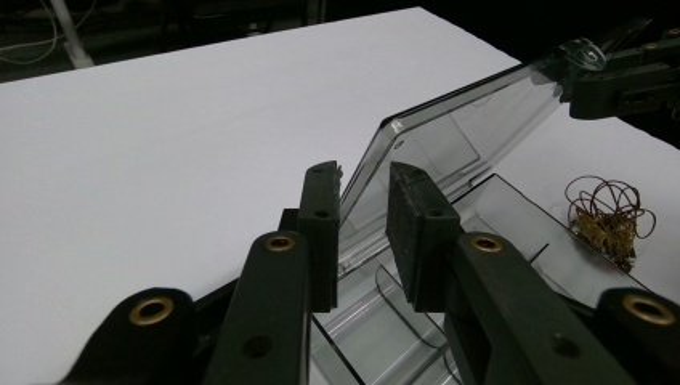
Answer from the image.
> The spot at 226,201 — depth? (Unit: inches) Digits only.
10.4
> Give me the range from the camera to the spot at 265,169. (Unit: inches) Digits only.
11.6
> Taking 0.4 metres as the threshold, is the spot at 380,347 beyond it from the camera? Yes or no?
No
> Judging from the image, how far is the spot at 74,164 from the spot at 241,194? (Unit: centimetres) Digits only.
12.9
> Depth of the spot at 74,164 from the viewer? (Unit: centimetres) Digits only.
26.4
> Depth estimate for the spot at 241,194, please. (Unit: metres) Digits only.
0.271
